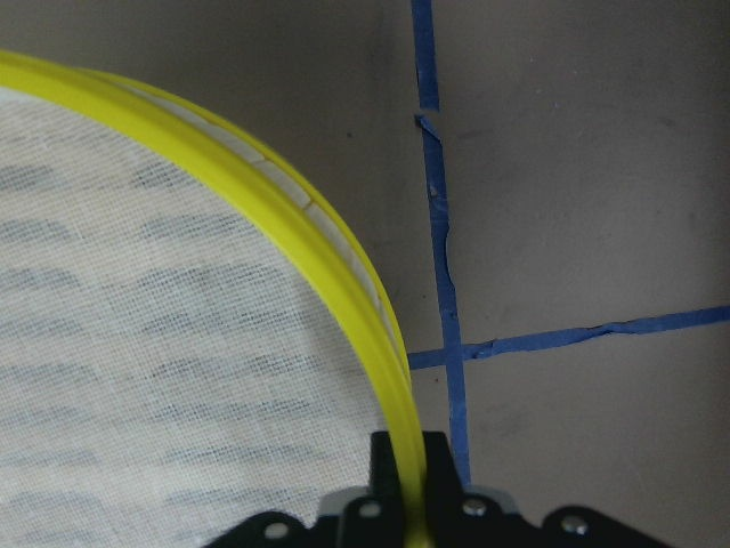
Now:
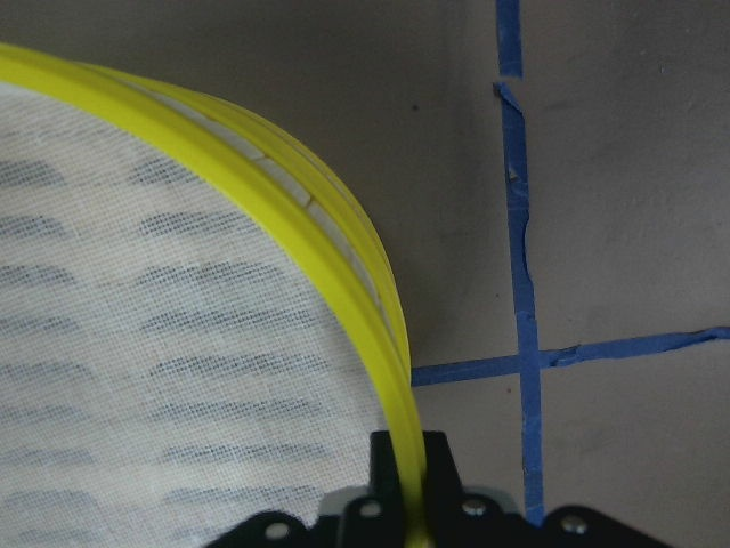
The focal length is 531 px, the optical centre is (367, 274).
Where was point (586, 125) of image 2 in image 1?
[494, 150]
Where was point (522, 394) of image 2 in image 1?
[448, 383]
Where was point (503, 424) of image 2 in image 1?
[432, 410]
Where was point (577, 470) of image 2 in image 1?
[499, 452]
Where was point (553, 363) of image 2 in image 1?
[474, 355]
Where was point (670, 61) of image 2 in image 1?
[561, 98]
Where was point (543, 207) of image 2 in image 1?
[460, 220]
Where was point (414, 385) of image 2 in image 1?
hidden
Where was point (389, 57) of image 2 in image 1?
[326, 92]
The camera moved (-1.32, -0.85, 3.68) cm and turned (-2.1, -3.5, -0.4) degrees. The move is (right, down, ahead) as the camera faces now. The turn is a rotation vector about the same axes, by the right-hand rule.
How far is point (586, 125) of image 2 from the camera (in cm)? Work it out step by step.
Match in image 1: (494, 150)
Lens distortion: small
Without the rotation = (494, 150) rotated by (2.1, 3.5, 0.4) degrees = (531, 128)
Parallax in x = 531 − 586 = -55 px
Pixels from centre = 531 − 367 = 164 px
Depth = (focal length × move right − pixels from centre × move ahead) / parallax = (531 × (-1.32) − 164 × 3.68) / (-55) = (-700.92 − 603.52) / (-55) = -1304.44 / (-55) = 23.7 cm
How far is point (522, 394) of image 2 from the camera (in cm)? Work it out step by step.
Match in image 1: (448, 383)
Lens distortion: small
Without the rotation = (448, 383) rotated by (2.1, 3.5, 0.4) degrees = (480, 365)
Parallax in x = 480 − 522 = -42 px
Pixels from centre = 480 − 367 = 113 px
Depth = (focal length × move right − pixels from centre × move ahead) / parallax = (531 × (-1.32) − 113 × 3.68) / (-42) = (-700.92 − 415.84) / (-42) = -1116.76 / (-42) = 26.6 cm
